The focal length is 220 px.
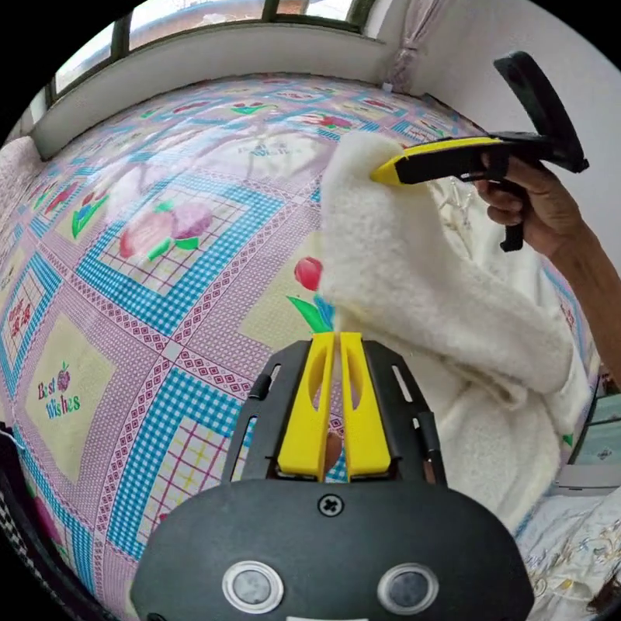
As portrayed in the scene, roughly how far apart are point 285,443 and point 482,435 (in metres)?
0.27

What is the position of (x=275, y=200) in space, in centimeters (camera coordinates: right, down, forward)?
(-6.0, -17.9, 33.5)

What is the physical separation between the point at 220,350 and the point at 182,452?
0.12 m

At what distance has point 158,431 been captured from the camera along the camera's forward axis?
17.5 cm

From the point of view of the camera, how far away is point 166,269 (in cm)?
25.7

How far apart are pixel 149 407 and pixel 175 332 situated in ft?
0.28

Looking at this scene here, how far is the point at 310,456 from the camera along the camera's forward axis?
0.197ft

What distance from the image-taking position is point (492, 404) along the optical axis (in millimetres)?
199

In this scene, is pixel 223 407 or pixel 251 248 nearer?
pixel 223 407

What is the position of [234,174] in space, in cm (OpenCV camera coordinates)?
(-14.7, -25.4, 35.8)

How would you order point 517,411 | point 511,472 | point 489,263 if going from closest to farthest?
1. point 511,472
2. point 517,411
3. point 489,263

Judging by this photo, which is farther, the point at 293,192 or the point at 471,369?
the point at 293,192

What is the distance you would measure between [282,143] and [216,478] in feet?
1.99

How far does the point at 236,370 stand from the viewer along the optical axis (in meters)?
0.21

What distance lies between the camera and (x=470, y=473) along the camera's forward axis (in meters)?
0.16

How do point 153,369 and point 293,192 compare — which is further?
point 293,192

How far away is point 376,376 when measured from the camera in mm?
88

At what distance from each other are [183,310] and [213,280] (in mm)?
50

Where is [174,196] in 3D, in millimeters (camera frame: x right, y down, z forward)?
(-241, -203, 321)

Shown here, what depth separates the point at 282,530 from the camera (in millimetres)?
35

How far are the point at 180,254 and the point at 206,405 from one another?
20.0cm

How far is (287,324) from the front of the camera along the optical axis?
0.24 meters

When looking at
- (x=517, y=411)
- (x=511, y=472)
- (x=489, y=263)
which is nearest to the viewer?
(x=511, y=472)
